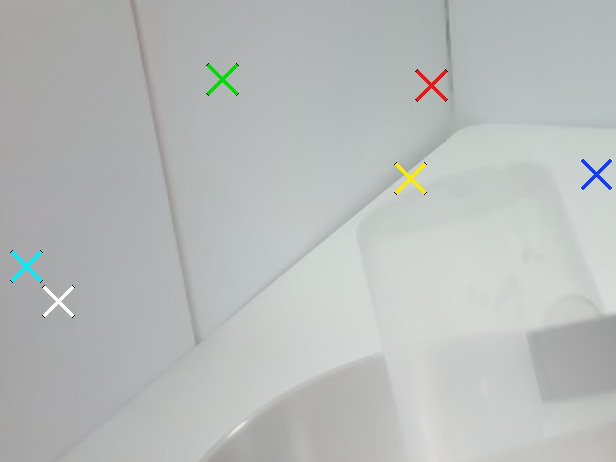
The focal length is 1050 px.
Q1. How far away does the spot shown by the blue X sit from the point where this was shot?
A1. about 0.763 meters

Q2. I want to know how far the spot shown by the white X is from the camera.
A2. about 0.500 meters

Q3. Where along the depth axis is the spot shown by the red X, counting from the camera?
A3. about 0.849 meters

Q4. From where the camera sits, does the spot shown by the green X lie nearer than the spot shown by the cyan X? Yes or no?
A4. no

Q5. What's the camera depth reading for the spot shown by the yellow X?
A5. about 0.801 meters

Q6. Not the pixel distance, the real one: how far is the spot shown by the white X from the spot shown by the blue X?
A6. about 0.425 meters

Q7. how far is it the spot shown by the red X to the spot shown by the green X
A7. about 0.295 meters

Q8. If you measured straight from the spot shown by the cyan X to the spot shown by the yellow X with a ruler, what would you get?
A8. about 0.384 meters

